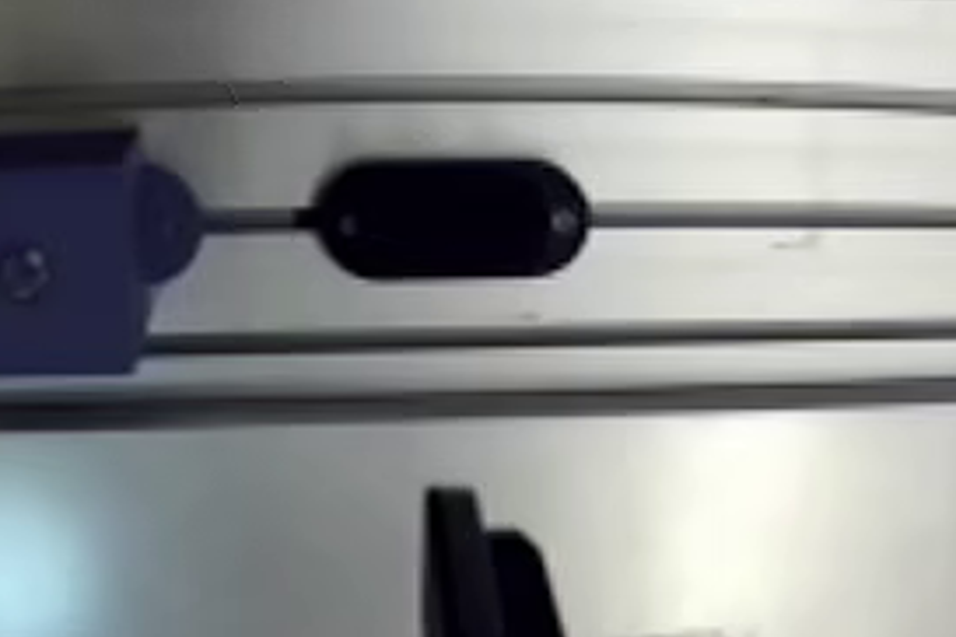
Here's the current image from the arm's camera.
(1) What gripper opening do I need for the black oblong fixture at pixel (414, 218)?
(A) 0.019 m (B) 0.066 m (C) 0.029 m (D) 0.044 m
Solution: D
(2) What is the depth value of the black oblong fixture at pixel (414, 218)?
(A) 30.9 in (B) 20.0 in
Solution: B
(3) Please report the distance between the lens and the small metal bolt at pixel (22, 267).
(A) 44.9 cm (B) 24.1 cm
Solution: A
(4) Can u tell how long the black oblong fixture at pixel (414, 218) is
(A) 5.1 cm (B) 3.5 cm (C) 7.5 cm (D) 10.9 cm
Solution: D
